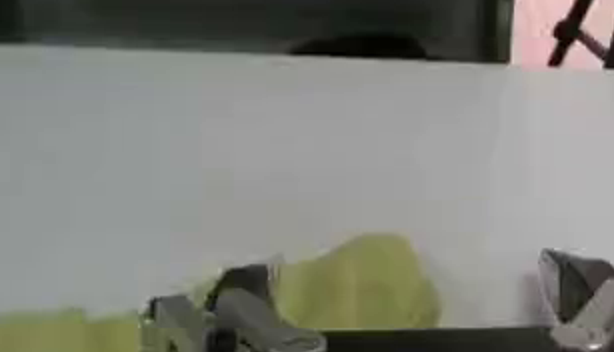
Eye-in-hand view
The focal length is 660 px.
* **point <579, 55> depth:** 113.1 centimetres
* **d(point <435, 283>, point <63, 69>):** 27.1 centimetres
* **closest between point <3, 177> and point <335, 219>:** point <335, 219>
* **point <199, 99> distance from viewpoint:** 35.4 centimetres
* **distance camera to point <373, 323>:** 21.2 centimetres
